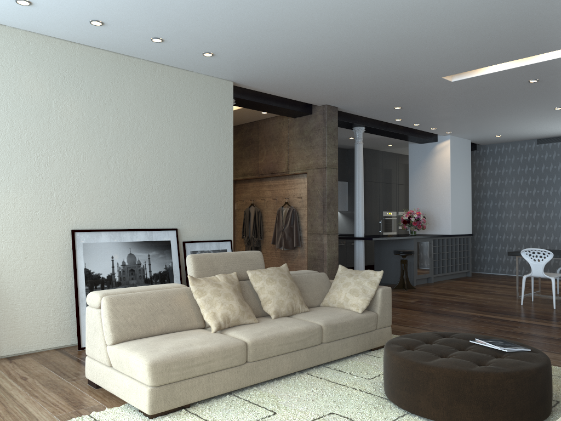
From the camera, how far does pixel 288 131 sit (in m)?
7.99

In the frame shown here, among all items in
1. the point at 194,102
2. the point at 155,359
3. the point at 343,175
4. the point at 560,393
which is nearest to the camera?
the point at 155,359

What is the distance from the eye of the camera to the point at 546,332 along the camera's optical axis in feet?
17.4

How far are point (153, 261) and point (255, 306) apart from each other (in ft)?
5.34

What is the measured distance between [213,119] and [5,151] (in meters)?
2.37

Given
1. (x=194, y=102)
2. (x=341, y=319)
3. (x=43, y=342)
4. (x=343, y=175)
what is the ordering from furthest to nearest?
(x=343, y=175) → (x=194, y=102) → (x=43, y=342) → (x=341, y=319)

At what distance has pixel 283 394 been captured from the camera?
337 cm

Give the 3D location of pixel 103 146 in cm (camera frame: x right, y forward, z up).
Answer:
(-182, 501, 66)

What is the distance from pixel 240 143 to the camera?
891cm

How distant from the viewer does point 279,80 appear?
616 cm

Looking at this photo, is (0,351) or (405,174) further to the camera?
(405,174)

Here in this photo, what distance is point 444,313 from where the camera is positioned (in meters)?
6.43

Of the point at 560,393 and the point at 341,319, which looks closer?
the point at 560,393

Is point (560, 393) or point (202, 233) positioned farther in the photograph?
point (202, 233)

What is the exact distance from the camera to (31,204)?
14.9ft

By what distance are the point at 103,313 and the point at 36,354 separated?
61.9 inches

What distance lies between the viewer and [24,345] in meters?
4.47

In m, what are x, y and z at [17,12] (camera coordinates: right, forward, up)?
(-2.24, 4.13, 1.68)

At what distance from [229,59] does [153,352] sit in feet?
11.2

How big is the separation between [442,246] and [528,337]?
197 inches

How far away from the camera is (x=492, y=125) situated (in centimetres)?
902

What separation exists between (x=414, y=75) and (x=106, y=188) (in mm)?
3824

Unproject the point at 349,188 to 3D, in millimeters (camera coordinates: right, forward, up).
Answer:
(1705, 11953, 532)
